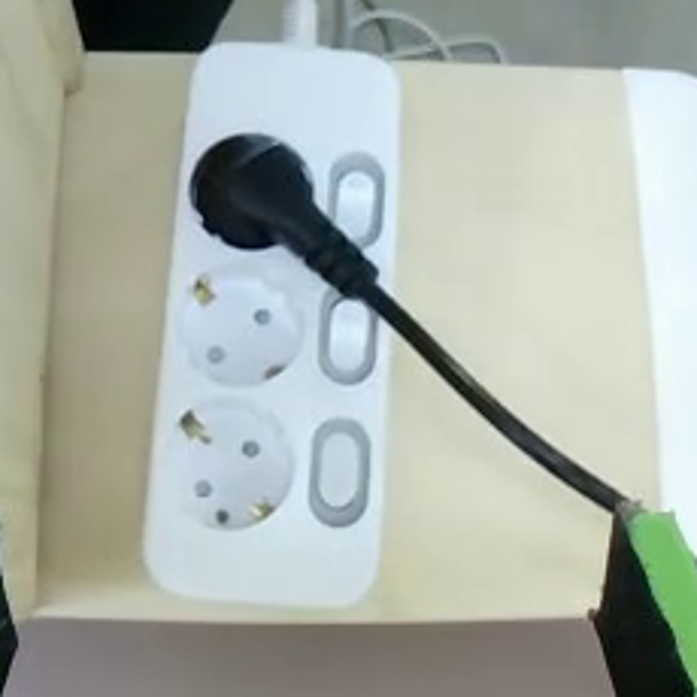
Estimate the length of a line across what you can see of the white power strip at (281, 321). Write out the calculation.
Real span ≈ 17.9 cm
Edges: (257, 601), (305, 45)
Span in the image = √((305 - 257)² + (601 - 45)²) = 558 px
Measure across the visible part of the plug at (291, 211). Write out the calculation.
Real span ≈ 5.4 cm
Edges: (197, 164), (354, 243)
Span in the image = √((354 - 197)² + (243 - 164)²) = 176 px
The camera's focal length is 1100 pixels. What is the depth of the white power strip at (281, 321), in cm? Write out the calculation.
Depth = focal length × real span / span in the image = 1100 × 17.9 / 558 = 35.3 cm
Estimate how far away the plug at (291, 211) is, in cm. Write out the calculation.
Depth = focal length × real span / span in the image = 1100 × 5.4 / 176 = 33.8 cm
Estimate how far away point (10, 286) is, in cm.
30.7
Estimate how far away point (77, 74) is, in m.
0.389
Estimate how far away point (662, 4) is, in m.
1.552
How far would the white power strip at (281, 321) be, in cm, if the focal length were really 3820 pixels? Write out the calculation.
Depth = focal length × real span / span in the image = 3820 × 17.9 / 558 = 122.5 cm
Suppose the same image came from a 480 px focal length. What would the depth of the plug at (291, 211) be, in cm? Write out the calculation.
Depth = focal length × real span / span in the image = 480 × 5.4 / 176 = 14.7 cm
